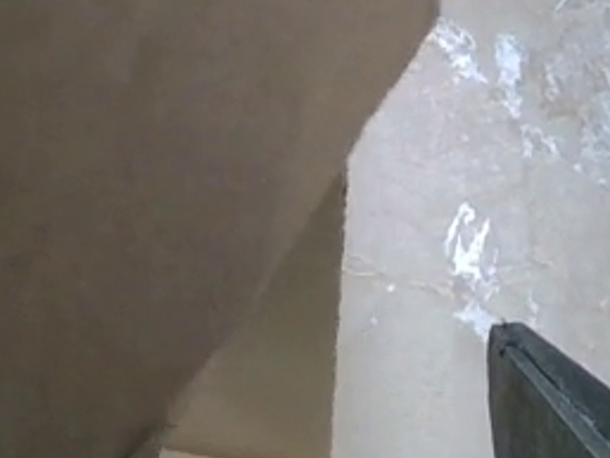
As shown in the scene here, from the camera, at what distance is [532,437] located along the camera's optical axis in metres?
0.116

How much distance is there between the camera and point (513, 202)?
0.334m

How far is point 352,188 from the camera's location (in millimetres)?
335

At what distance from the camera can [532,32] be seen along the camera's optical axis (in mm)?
360

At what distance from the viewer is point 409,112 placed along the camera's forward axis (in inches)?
13.64

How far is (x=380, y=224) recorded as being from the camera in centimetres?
33.1

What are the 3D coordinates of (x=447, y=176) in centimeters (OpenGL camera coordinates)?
(4.7, 1.8, -33.7)

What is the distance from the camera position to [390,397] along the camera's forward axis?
308mm

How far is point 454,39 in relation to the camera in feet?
1.173

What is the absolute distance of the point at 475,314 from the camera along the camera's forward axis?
12.55 inches

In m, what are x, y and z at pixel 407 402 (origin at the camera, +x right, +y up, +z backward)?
(0.030, -0.050, -0.308)

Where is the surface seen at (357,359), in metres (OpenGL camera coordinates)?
(0.016, -0.038, -0.313)
